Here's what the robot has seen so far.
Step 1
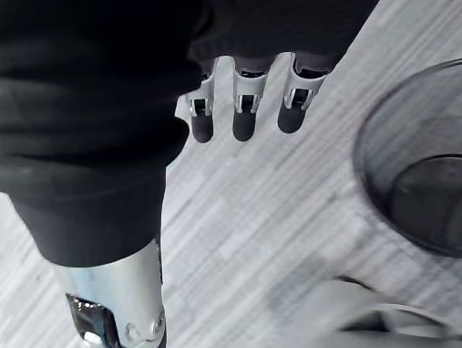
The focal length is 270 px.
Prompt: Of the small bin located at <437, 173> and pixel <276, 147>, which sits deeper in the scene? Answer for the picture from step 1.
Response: pixel <276, 147>

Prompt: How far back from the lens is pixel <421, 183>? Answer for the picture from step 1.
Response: 0.563m

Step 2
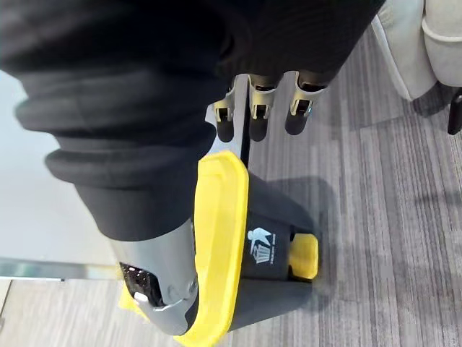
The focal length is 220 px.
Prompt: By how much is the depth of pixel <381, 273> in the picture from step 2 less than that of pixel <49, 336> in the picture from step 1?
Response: 0.457m

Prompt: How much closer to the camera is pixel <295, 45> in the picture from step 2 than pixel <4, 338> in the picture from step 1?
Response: 1.094m

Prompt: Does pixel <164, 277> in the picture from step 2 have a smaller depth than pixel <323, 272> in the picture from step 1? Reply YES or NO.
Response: YES

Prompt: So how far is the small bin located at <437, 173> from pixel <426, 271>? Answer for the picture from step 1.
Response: 0.182m

